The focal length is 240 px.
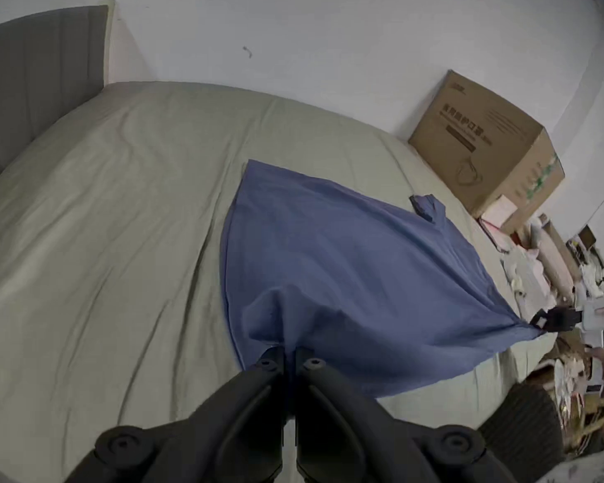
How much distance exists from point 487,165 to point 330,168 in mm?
719

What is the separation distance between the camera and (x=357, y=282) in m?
0.319

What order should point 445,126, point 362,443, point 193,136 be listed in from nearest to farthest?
point 362,443 < point 193,136 < point 445,126

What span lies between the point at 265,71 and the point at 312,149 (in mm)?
531

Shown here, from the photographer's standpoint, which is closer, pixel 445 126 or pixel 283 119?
pixel 283 119

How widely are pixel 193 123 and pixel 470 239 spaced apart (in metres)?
0.860

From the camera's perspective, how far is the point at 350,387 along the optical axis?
2.79 inches

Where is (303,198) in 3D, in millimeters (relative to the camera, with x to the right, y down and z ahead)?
(2, -73, 396)

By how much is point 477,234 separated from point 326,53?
912 millimetres

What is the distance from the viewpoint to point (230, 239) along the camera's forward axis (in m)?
0.304

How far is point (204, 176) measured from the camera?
0.378 meters

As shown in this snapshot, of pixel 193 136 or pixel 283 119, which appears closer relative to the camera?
pixel 193 136

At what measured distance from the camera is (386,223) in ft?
1.415

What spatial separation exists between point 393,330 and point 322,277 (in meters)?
0.122

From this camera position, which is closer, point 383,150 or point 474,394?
point 474,394

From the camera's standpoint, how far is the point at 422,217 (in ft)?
1.827

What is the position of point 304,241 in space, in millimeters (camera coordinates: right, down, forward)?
(3, -1, 331)

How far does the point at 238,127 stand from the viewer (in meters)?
0.546

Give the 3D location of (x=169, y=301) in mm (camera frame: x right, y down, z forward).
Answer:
(-144, 65, 226)

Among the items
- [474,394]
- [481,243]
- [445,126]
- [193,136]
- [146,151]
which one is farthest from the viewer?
[445,126]

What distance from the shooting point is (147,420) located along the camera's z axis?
14.1cm

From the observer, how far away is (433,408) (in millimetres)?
236

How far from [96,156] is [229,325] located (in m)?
0.425
